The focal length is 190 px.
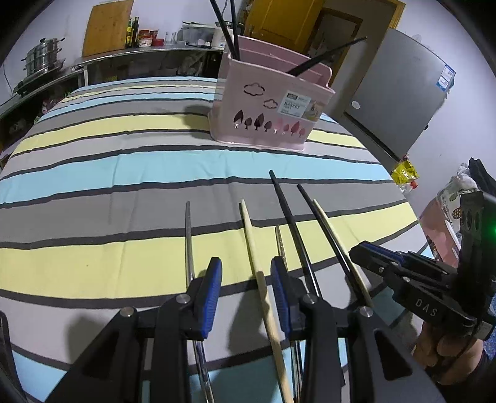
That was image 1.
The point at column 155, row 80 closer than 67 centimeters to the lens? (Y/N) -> Y
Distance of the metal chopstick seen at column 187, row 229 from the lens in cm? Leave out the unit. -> 14.7
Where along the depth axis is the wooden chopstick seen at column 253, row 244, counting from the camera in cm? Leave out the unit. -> 15.4
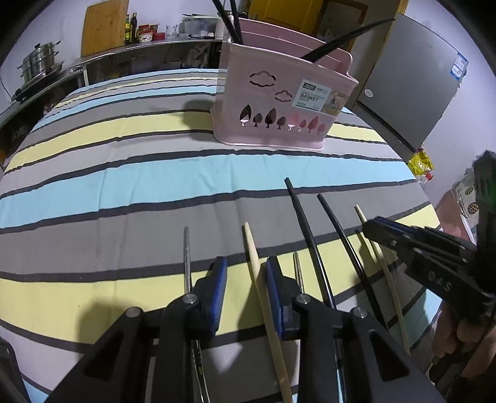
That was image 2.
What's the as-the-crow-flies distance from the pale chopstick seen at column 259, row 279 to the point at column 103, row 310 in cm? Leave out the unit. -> 10.9
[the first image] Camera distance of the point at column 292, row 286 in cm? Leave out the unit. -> 8.8
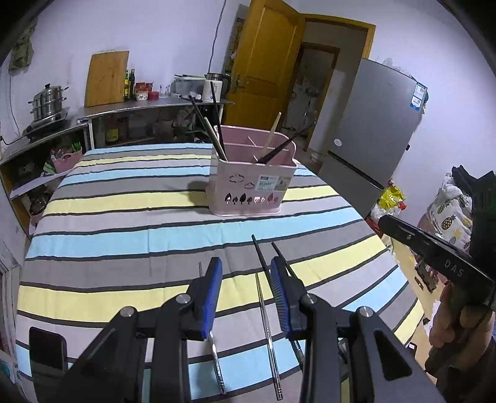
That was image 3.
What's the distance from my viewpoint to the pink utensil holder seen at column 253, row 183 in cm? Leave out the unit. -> 32.4
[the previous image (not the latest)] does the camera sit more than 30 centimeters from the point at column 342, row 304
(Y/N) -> N
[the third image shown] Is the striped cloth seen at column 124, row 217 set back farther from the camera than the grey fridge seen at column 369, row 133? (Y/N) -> N
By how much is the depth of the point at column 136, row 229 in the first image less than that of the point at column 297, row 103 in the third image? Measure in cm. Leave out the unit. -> 329.1
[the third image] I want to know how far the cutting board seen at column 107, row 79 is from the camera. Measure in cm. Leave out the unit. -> 85.0
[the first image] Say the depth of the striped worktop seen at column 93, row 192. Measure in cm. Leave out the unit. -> 13.6
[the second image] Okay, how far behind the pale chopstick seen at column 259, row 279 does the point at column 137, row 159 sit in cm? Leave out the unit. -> 3.5
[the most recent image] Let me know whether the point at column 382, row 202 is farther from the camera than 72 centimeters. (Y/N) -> Y
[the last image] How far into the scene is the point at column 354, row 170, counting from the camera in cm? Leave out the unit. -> 111.9
